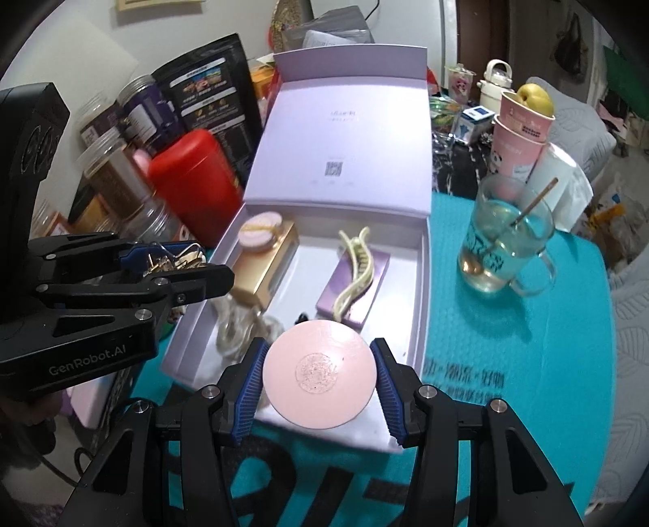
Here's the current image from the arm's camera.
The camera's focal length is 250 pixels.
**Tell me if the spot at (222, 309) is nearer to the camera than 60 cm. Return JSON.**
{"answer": true}

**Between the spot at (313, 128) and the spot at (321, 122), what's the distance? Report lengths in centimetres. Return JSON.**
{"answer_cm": 1.4}

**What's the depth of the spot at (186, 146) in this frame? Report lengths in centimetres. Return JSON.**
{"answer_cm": 23.6}

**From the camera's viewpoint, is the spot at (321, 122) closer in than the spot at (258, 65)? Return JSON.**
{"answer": true}

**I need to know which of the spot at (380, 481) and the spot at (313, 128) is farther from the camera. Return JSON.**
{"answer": "spot at (313, 128)"}

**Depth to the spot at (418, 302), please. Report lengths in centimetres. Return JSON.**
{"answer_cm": 23.0}

